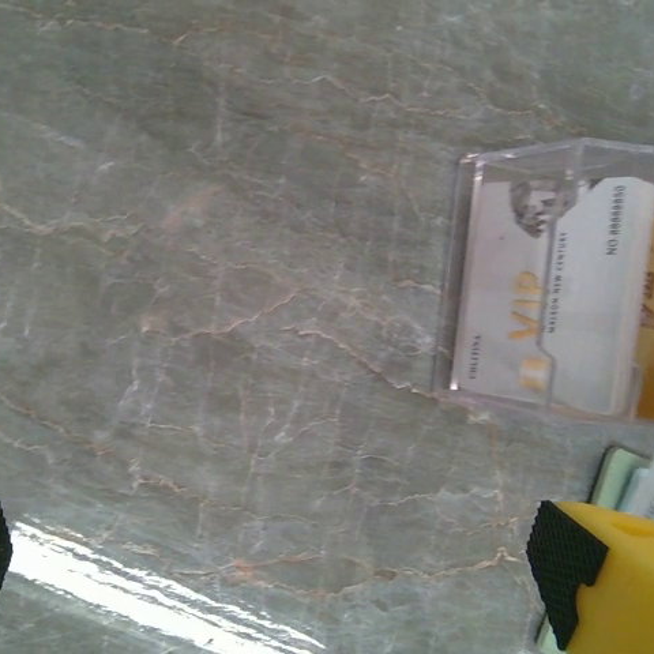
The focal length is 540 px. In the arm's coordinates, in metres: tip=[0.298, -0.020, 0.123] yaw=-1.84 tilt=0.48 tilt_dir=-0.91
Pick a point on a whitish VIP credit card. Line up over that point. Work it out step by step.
Whitish VIP credit card: at (557, 251)
Spot straight below the gripper: (181, 400)
Offset right in the image ≈ 0.138 m
Offset up in the image ≈ 0.055 m
Image right, in the arm's axes = (cos(yaw), sin(yaw)) = (cos(-1.84), sin(-1.84)) = (-0.266, -0.964)
Image up, in the arm's axes = (-sin(yaw), cos(yaw)) = (0.964, -0.266)
Move = offset right * image right + offset up * image up = 0.138 * (-0.266, -0.964) + 0.055 * (0.964, -0.266) = (0.016, -0.148) m
Target = tip + move = (0.298, -0.020) + (0.016, -0.148) = (0.314, -0.168) m
Length of the move = sqrt(0.016^2 + (-0.148)^2) = 0.149 m
Already lined up (within 0.02 m)? 0.149 >= 0.02, so no
